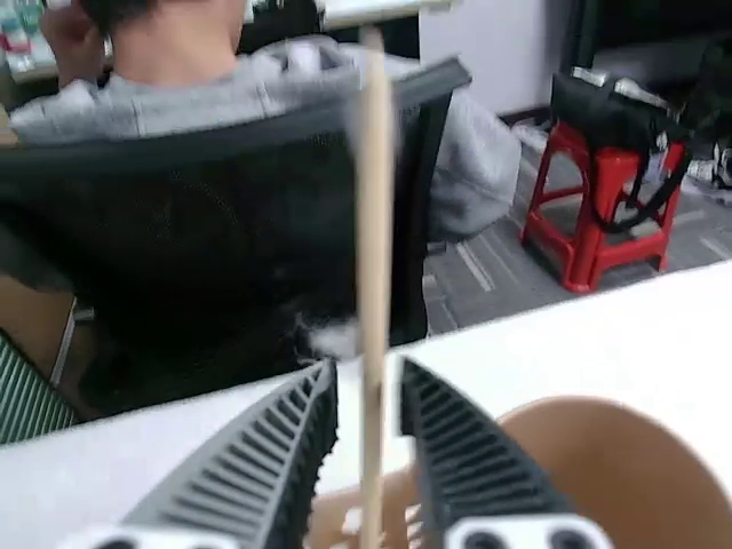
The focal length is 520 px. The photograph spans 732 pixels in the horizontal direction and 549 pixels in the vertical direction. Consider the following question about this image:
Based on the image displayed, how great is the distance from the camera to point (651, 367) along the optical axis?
364mm

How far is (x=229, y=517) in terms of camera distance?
8.1 centimetres

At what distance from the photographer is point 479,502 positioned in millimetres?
85

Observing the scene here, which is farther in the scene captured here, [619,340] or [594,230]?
[594,230]

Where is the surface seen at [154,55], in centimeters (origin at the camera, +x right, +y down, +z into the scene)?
(-19.6, -20.3, 47.7)

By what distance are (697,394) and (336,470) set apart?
0.246 m

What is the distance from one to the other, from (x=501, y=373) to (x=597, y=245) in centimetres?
109.6

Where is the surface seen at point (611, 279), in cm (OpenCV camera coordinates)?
(67.5, 0.9, 143.6)

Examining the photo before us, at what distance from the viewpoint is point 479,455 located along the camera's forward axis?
0.095 m

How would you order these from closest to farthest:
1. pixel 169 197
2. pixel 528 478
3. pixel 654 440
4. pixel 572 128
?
pixel 528 478 < pixel 654 440 < pixel 169 197 < pixel 572 128

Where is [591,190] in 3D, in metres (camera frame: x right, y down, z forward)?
(0.547, -0.210, 1.265)

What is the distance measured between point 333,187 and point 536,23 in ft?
6.409

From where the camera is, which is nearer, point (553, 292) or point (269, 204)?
point (269, 204)

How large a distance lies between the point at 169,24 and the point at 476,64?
75.03 inches

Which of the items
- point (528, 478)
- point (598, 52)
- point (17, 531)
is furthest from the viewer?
point (598, 52)

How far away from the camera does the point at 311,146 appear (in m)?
0.464

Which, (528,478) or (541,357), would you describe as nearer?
(528,478)

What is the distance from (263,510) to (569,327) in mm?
360

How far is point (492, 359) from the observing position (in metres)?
0.390

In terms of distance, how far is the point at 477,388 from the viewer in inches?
14.72

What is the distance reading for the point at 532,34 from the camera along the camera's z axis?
209.9 centimetres

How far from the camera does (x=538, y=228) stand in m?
1.515

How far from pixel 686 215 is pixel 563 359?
4.923 ft
